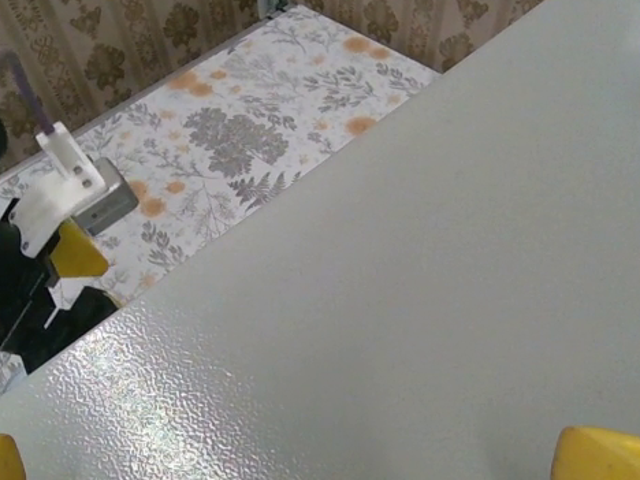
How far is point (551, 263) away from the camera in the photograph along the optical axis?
15.6 cm

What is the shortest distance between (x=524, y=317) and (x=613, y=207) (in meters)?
0.051

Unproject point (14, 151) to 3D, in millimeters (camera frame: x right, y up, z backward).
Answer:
(-443, 129, -743)

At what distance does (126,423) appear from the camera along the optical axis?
0.129 m

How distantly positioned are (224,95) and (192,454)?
687mm

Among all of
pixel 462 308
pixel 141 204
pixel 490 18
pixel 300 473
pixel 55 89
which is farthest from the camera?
pixel 55 89

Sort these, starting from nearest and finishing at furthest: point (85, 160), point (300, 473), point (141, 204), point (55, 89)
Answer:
1. point (300, 473)
2. point (85, 160)
3. point (141, 204)
4. point (55, 89)

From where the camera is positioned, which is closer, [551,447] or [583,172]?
[551,447]

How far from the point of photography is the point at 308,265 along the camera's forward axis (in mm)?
157

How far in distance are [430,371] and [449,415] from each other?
0.012m

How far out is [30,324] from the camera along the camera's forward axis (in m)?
0.318

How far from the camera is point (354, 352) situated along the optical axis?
14.1 centimetres

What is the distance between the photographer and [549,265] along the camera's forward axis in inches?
6.13

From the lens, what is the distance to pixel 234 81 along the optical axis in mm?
772

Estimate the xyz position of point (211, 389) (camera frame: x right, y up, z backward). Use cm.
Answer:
(-2.8, -3.8, -13.5)

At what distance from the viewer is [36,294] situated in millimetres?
316

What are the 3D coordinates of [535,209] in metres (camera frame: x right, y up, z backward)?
(0.066, 0.009, -0.168)

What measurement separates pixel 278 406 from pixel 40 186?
0.906 ft

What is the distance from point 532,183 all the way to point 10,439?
0.158 metres

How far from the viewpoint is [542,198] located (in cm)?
17.0

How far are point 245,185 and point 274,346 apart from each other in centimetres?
52.3

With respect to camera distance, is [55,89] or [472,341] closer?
[472,341]

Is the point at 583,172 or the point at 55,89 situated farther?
the point at 55,89
